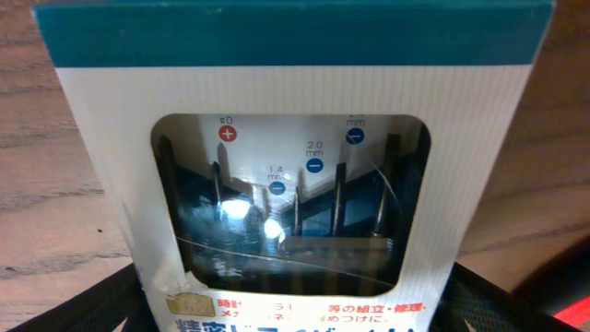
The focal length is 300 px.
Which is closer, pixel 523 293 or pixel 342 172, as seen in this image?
pixel 342 172

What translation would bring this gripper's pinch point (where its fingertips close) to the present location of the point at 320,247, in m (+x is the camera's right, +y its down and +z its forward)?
(0.007, -0.014, -0.021)

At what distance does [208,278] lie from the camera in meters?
0.07

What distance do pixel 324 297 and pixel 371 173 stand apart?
0.03 meters

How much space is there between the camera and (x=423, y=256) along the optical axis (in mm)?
64

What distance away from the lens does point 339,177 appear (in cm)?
7.1

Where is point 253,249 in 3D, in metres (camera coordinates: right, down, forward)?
(-0.009, 0.021, 0.072)

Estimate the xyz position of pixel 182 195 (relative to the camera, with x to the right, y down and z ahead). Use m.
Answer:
(-0.025, 0.007, 0.067)

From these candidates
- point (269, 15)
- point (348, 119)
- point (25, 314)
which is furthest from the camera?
point (25, 314)

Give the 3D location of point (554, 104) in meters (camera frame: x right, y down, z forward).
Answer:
(0.062, -0.014, 0.070)

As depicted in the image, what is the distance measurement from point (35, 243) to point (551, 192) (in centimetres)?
15.8

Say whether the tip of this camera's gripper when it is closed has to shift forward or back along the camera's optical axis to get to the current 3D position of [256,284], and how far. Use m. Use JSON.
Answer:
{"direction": "back", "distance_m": 0.024}

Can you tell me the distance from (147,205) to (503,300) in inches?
2.95

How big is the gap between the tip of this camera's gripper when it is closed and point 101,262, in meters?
0.06

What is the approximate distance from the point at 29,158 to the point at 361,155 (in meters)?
0.09

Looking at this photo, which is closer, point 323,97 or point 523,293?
point 323,97

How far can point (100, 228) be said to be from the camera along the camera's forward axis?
3.64 inches

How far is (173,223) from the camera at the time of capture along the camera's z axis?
0.06 metres

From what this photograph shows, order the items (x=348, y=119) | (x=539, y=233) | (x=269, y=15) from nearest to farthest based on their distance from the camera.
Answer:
(x=269, y=15), (x=348, y=119), (x=539, y=233)

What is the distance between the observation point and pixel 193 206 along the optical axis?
7.0cm

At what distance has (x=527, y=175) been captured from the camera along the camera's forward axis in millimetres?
80

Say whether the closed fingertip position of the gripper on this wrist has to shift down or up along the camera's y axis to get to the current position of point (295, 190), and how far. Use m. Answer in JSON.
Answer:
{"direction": "up", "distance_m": 0.028}

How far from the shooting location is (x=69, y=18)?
1.69 inches

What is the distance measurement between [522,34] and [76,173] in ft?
0.34

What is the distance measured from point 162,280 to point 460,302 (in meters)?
0.07

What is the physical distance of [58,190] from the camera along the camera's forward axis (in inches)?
3.38
